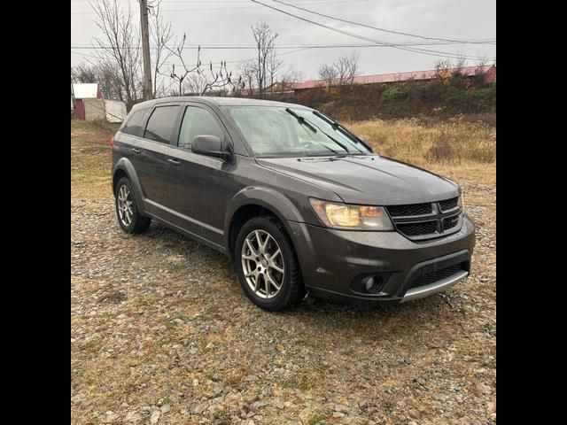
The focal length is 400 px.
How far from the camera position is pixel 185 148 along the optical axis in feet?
13.3

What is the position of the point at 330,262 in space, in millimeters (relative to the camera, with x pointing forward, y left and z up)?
(2709, -318, -342)

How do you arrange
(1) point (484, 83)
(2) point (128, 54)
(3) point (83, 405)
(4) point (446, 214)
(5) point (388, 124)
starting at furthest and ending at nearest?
(1) point (484, 83) > (5) point (388, 124) > (2) point (128, 54) > (4) point (446, 214) > (3) point (83, 405)

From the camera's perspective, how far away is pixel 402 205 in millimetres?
2744

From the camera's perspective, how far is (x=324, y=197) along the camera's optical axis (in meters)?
2.74

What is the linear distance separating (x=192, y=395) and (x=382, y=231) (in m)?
1.56

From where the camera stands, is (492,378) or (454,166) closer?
(492,378)

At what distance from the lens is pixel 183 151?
13.2ft

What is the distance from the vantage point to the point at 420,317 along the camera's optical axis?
3203mm

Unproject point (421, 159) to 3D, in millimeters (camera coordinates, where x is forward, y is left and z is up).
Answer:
(13344, -4640, 1775)

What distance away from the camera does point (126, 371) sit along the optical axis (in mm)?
2512

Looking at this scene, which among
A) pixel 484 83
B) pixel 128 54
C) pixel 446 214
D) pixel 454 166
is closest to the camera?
pixel 446 214

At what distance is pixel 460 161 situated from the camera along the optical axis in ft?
42.2

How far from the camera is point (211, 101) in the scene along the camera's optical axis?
3.94 metres

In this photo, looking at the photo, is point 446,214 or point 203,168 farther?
point 203,168

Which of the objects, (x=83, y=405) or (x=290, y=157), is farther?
(x=290, y=157)

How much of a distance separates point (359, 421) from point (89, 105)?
4565 centimetres

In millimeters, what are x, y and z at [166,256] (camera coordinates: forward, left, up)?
(4566, 1353, -505)

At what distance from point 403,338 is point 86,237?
4355mm

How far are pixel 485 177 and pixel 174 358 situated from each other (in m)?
9.85

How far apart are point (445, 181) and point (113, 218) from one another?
5125mm

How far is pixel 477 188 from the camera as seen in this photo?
29.4ft

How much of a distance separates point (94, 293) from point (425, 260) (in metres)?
2.90
